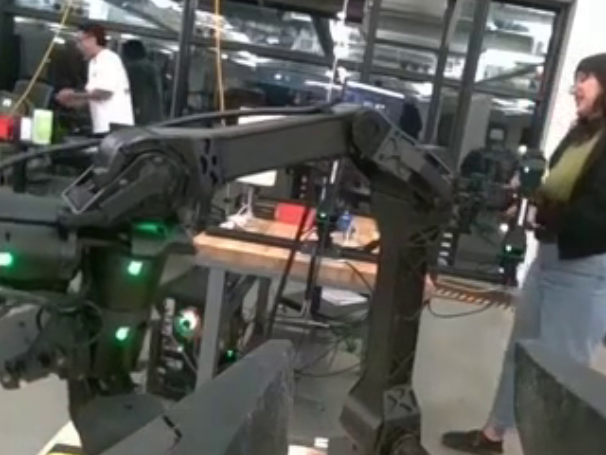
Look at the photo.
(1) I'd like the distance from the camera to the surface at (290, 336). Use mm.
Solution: 3069
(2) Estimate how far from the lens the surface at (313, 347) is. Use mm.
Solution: 3058
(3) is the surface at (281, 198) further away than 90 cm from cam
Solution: Yes.
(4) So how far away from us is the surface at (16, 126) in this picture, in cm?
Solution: 410.7
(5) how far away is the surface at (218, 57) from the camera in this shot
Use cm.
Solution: 430.3
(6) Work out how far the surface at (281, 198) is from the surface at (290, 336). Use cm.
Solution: 113.1
